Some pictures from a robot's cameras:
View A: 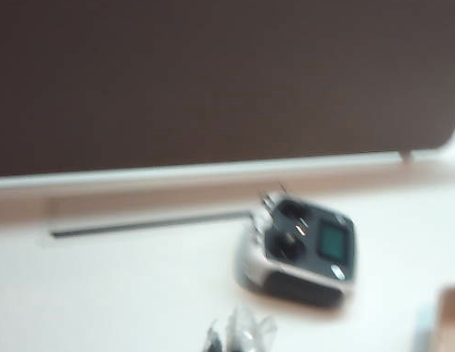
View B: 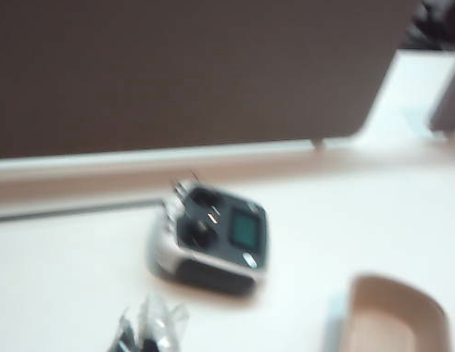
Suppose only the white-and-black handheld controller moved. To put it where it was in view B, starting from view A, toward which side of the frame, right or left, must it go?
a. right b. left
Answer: b
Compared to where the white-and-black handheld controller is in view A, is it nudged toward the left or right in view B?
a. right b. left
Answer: b
